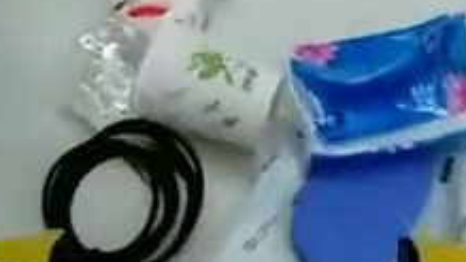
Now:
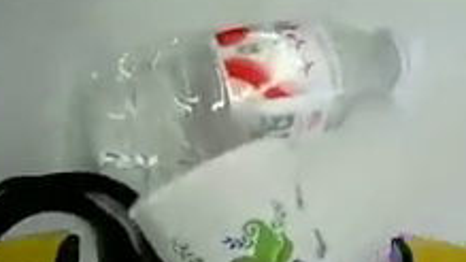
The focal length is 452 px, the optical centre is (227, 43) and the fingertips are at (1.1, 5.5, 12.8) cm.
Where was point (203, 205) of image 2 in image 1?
[160, 69]
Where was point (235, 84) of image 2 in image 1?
[140, 20]
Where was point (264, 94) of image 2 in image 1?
[157, 15]
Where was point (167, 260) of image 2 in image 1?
[168, 116]
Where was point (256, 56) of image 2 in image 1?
[141, 1]
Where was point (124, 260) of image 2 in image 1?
[157, 164]
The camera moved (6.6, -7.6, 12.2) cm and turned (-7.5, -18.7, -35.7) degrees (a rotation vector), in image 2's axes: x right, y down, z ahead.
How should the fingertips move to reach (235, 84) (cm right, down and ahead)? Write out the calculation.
Same point in image 1: (140, 20)
Lens distortion: small
With the camera's turn undone = (140, 20) rotated by (7.5, 18.7, 35.7) degrees = (328, -39)
Disparity in y = -39 - 84 = -123 px
Pixels from centre = -39 - 43 = -82 px
Depth = (focal length * move down - pixels from centre * move ahead) / disparity = (452 * (-7.6) - (-82) * 12.2) / (-123) = (-3435.2 - (-1000.4)) / (-123) = -2434.8 / (-123) = 19.8 cm
Right of the camera = (x - centre x) * depth / focal length = (235 - 227) * 19.8 / 452 = 0.4 cm
Down from the camera = (y - centre y) * depth / focal length = (84 - 43) * 19.8 / 452 = 1.8 cm
From the fingertips = (right, down, depth) - fingertips = (0.4, 1.8, 19.8) - (1.1, 5.5, 12.8) = (-0.7, -3.7, 7.0) cm
If I closed now, would that point be between the fingertips? no
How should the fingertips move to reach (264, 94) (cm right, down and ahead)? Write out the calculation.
Same point in image 1: (157, 15)
Lens distortion: small
With the camera's turn undone = (157, 15) rotated by (7.5, 18.7, 35.7) degrees = (346, -34)
Disparity in y = -34 - 94 = -128 px
Pixels from centre = -34 - 43 = -77 px
Depth = (focal length * move down - pixels from centre * move ahead) / disparity = (452 * (-7.6) - (-77) * 12.2) / (-128) = (-3435.2 - (-939.4)) / (-128) = -2495.8 / (-128) = 19.5 cm
Right of the camera = (x - centre x) * depth / focal length = (264 - 227) * 19.5 / 452 = 1.6 cm
Down from the camera = (y - centre y) * depth / focal length = (94 - 43) * 19.5 / 452 = 2.2 cm
From the fingertips = (right, down, depth) - fingertips = (1.6, 2.2, 19.5) - (1.1, 5.5, 12.8) = (0.5, -3.3, 6.7) cm
If I closed now, would that point be between the fingertips? no
